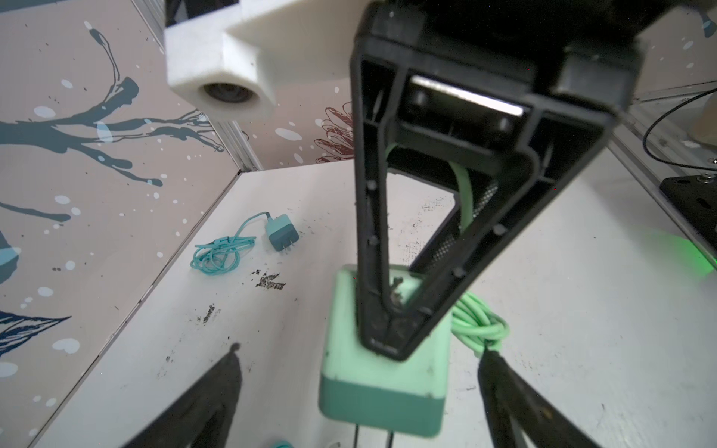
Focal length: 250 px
is point column 191, row 242 more distant from the lens than point column 74, row 244
1: No 2: Yes
2
So how far away from us is point column 324, row 227 in this picture?
1: 30.5 inches 2: 4.7 inches 3: 16.4 inches 4: 8.8 inches
3
In this picture, how far from the camera is point column 83, row 99?
1: 22.3 inches 2: 15.2 inches
2
How far is point column 116, row 284 from where the picture was taken?
1: 16.2 inches 2: 10.7 inches 3: 36.9 inches 4: 24.4 inches
1
